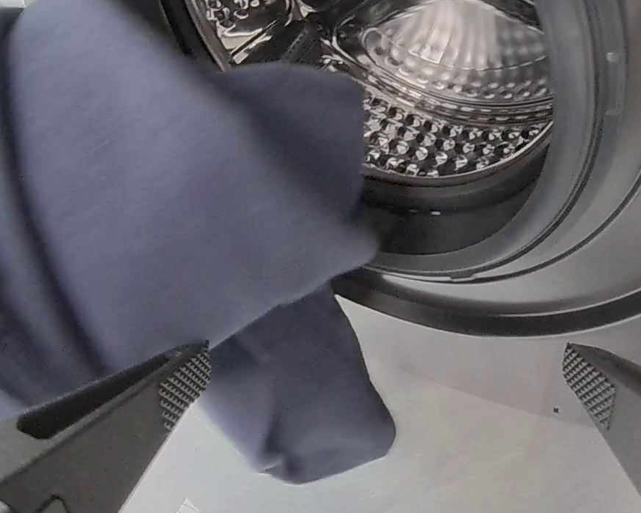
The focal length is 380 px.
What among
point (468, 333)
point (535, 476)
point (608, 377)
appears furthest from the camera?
point (535, 476)

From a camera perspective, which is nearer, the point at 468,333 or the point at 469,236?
the point at 469,236

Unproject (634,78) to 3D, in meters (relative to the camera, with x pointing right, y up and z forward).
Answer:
(0.091, 0.047, 0.079)

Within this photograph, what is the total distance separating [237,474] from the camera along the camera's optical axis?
57.7 centimetres

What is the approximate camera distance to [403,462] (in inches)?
18.86

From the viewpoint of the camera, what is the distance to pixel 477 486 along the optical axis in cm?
41.7

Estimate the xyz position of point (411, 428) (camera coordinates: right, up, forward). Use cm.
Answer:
(11.4, -23.5, 50.0)

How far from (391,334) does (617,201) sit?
13.22 inches

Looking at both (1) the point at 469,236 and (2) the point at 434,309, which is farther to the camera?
(2) the point at 434,309

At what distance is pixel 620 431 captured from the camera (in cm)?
7.2

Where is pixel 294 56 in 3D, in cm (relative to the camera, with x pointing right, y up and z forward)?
(-3.9, 25.2, 44.4)

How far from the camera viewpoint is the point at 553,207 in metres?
0.140

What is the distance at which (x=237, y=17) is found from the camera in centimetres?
43.0

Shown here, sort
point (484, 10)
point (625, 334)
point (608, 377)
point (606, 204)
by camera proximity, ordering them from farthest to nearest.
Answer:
point (484, 10) > point (625, 334) > point (606, 204) > point (608, 377)

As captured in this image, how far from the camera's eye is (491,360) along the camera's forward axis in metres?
0.335

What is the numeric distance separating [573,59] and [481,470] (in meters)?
0.483

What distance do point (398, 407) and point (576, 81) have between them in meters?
0.509

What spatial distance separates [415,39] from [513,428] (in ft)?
1.678

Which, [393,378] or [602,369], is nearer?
[602,369]

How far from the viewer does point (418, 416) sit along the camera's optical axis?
0.504 metres

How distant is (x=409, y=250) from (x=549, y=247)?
104mm

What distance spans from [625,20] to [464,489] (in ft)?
1.657

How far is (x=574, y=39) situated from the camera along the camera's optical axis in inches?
3.11
